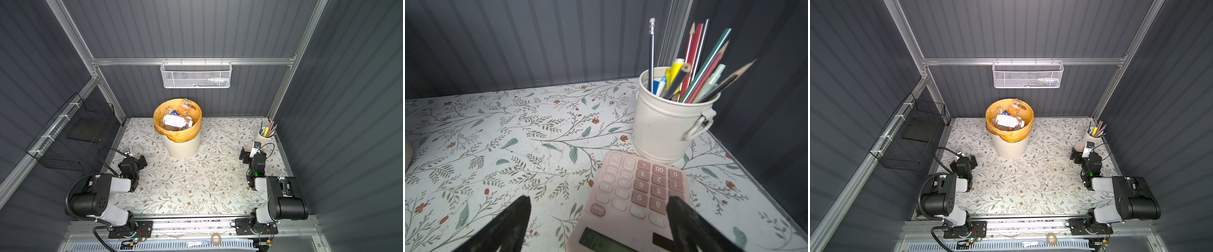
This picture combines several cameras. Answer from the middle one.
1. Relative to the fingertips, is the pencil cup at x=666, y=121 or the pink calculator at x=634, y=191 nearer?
pink calculator
